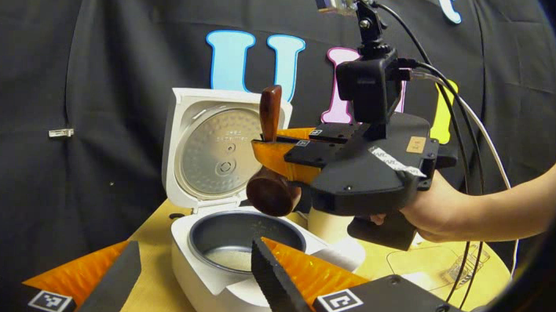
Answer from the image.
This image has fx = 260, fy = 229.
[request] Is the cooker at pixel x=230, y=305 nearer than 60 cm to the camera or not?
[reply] Yes.
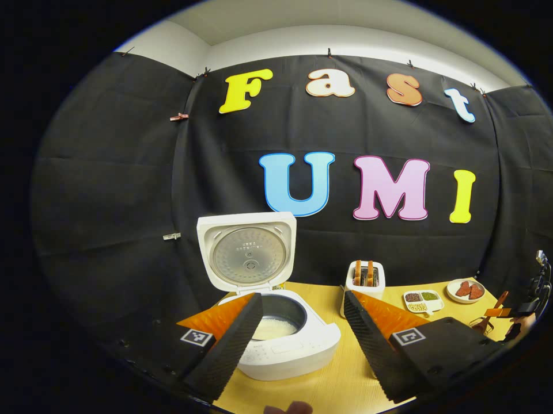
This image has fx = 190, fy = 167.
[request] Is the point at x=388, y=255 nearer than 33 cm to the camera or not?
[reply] No.
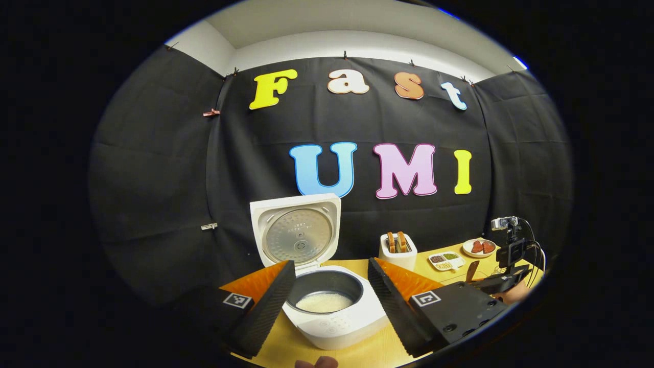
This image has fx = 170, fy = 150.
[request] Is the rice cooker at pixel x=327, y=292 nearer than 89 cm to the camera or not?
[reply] Yes.
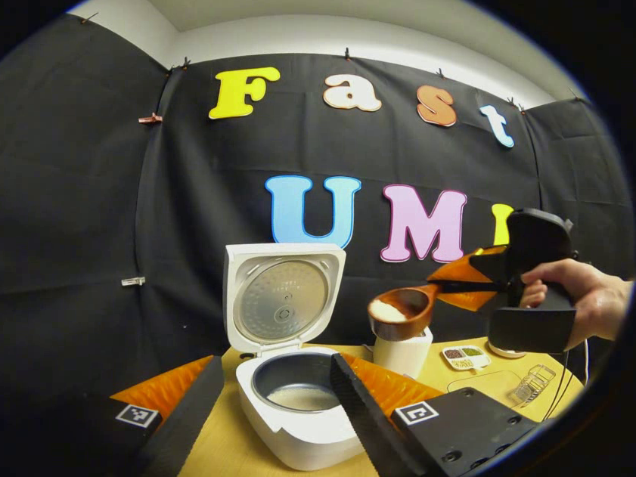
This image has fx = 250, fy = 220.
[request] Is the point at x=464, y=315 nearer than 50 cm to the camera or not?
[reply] No.
